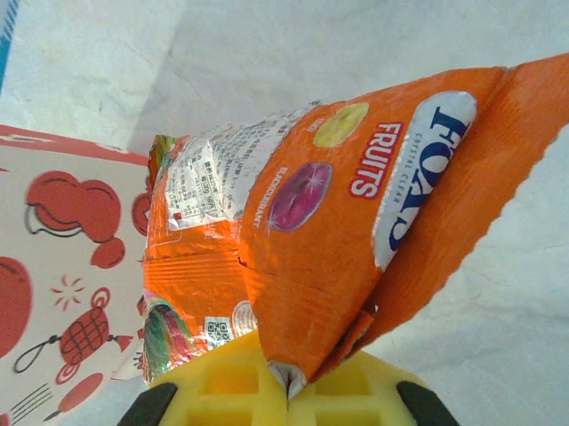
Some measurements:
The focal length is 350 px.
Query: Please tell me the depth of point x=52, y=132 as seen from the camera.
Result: approximately 44.7 cm
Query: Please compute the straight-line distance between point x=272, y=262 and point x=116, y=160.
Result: approximately 22.4 cm
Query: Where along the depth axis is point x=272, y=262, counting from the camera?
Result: approximately 7.2 cm
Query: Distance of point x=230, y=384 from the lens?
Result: approximately 7.2 cm
